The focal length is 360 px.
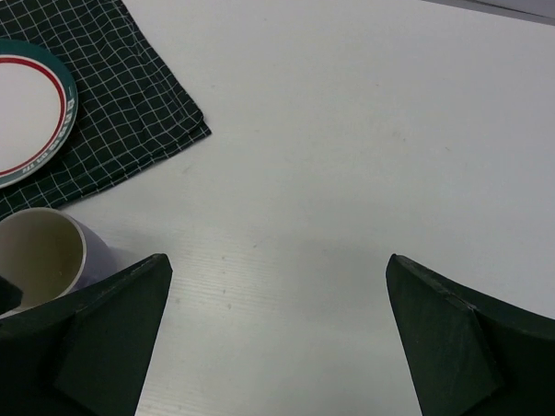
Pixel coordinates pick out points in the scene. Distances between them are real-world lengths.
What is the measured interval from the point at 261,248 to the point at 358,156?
0.159 m

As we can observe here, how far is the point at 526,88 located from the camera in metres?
0.482

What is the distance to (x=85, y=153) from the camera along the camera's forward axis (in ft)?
1.329

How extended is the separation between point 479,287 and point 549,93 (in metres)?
0.294

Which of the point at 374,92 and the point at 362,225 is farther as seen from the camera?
the point at 374,92

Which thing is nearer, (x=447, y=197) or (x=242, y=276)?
(x=242, y=276)

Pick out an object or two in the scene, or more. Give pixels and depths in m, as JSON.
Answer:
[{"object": "mug", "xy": [35, 254], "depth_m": 0.319}]

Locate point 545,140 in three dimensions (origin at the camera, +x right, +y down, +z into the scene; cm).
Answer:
(33.9, -8.6, 45.6)

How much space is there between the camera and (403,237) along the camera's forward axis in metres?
0.401

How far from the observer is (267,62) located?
47.0 centimetres

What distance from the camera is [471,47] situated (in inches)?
19.67

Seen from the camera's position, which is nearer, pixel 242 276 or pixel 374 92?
pixel 242 276

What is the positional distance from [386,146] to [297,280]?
19.5 centimetres

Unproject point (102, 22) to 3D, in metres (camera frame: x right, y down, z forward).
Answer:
(-0.227, -0.241, 0.467)

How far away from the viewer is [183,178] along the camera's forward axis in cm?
40.9

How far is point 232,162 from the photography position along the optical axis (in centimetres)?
41.9

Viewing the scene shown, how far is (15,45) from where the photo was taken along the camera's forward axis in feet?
1.420

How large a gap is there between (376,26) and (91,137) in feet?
1.312
